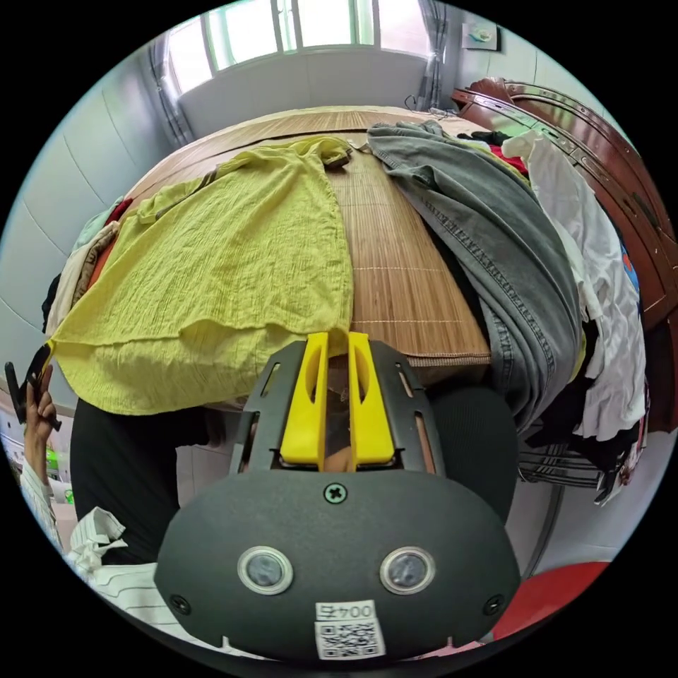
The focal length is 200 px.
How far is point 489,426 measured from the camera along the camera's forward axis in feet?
0.486

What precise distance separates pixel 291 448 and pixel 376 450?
1.16 inches

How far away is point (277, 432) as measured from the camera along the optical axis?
0.214ft

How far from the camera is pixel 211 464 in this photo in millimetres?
622

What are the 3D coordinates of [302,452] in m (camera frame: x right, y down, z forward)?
(-0.013, 0.037, 0.060)

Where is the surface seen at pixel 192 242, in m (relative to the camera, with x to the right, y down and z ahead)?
(-0.244, -0.165, 0.245)

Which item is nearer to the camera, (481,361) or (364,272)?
(481,361)

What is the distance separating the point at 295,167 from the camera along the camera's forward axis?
1.000 ft

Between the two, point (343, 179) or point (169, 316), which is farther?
point (343, 179)

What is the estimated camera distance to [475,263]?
188 millimetres

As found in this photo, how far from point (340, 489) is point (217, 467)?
897 mm

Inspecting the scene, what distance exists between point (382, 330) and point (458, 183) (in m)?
0.218

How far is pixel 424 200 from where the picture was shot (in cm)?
22.9

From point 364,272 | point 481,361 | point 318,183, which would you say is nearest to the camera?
point 481,361

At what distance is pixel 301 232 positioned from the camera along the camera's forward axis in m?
0.237

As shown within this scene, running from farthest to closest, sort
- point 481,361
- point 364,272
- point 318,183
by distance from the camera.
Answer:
point 318,183, point 364,272, point 481,361

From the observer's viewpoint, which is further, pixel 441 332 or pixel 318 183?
pixel 318 183

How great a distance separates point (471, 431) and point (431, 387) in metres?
0.067

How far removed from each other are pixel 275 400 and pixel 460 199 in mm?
288

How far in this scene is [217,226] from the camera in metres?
0.255

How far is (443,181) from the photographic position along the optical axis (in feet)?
0.602

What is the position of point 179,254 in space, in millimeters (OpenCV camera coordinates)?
(-263, -144, 238)

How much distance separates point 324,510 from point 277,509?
13 millimetres
